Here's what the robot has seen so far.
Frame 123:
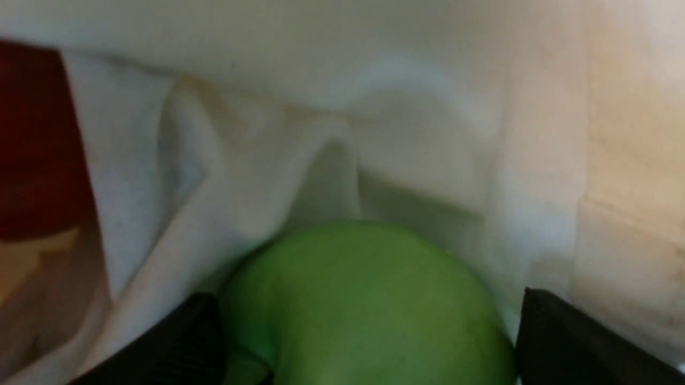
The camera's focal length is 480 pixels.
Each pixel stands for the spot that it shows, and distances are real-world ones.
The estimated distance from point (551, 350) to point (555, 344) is 0.003 meters.
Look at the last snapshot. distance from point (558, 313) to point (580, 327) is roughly 0.007 meters
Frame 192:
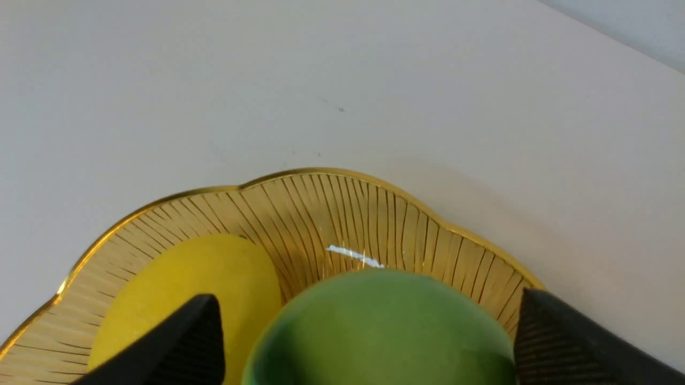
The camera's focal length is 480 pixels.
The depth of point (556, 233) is 0.214 meters.
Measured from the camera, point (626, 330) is 0.199 meters away.
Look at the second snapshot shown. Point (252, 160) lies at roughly 0.238 meters from the camera.
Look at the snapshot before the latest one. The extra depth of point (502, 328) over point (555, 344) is 0.024 meters.
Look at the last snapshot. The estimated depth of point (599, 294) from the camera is 0.204 meters.
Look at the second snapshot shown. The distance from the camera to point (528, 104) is 0.241 meters.
